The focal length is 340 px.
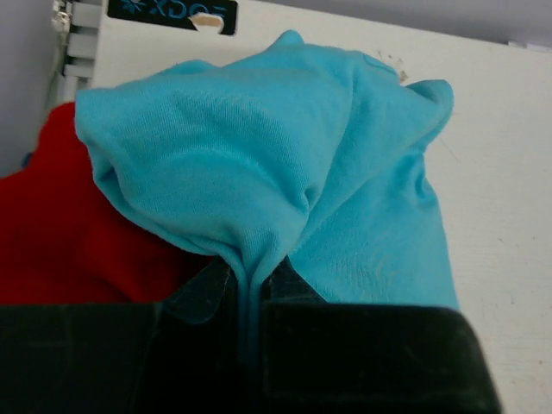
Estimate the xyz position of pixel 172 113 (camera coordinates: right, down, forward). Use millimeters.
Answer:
(-35, -35, 123)

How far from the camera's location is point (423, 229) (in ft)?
0.636

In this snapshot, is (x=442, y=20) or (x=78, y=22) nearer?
(x=78, y=22)

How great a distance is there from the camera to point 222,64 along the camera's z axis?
0.296 m

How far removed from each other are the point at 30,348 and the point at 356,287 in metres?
0.154

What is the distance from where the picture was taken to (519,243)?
326mm

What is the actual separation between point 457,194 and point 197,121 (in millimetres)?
284

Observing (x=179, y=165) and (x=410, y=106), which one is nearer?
(x=179, y=165)

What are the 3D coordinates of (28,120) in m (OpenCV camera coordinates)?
(-0.208, -0.078, 0.289)

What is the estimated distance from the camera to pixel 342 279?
0.167 m

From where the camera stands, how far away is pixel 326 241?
0.168m

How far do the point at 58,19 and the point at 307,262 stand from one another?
317mm

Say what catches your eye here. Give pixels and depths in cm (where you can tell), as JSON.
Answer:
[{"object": "teal t-shirt", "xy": [285, 173], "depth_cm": 12.9}, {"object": "red t-shirt", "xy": [59, 233]}]

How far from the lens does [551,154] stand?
13.35 inches

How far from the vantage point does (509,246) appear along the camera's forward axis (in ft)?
1.063

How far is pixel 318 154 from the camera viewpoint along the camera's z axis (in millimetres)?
135

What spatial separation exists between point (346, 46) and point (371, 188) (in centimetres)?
18.6

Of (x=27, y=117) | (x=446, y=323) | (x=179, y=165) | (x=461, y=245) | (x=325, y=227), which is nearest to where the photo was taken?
(x=446, y=323)
